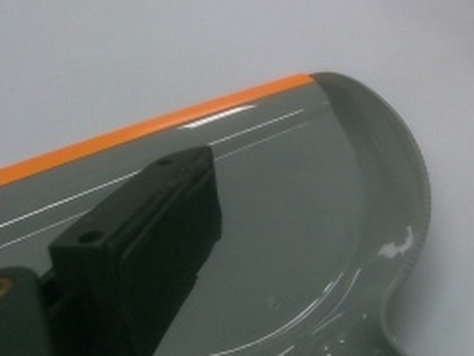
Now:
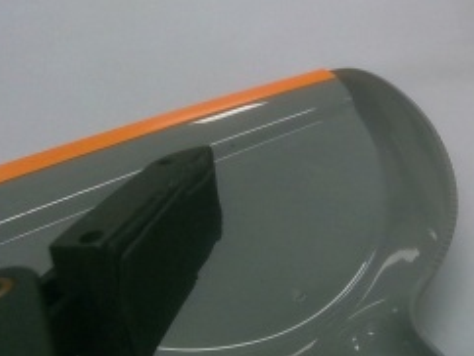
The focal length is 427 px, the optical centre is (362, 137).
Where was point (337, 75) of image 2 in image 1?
[316, 79]
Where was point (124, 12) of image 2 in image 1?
[103, 21]
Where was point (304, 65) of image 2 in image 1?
[284, 70]
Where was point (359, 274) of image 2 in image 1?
[335, 279]
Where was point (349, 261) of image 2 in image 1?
[325, 266]
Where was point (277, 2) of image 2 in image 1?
[257, 8]
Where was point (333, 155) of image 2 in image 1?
[311, 160]
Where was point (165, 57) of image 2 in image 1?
[144, 65]
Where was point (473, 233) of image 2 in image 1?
[449, 235]
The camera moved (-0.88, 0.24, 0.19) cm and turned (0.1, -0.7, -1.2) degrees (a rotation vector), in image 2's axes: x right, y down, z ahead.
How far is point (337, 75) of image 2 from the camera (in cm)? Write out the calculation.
In image 1: (316, 79)
Lens distortion: small
Corrected for the turn = (316, 79) rotated by (-0.1, 0.7, 1.2) degrees = (322, 79)
Parallax in x = 322 - 337 = -15 px
Pixels from centre = 322 - 362 = -40 px
Depth = (focal length × move right - pixels from centre × move ahead) / parallax = (427 × (-0.88) - (-40) × 0.19) / (-15) = (-375.76 - (-7.6)) / (-15) = -368.16 / (-15) = 24.5 cm
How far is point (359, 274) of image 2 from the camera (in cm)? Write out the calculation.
In image 1: (335, 279)
Lens distortion: small
Corrected for the turn = (335, 279) rotated by (-0.1, 0.7, 1.2) degrees = (337, 279)
Parallax in x = 337 - 359 = -22 px
Pixels from centre = 337 - 362 = -25 px
Depth = (focal length × move right - pixels from centre × move ahead) / parallax = (427 × (-0.88) - (-25) × 0.19) / (-22) = (-375.76 - (-4.75)) / (-22) = -371.01 / (-22) = 16.9 cm
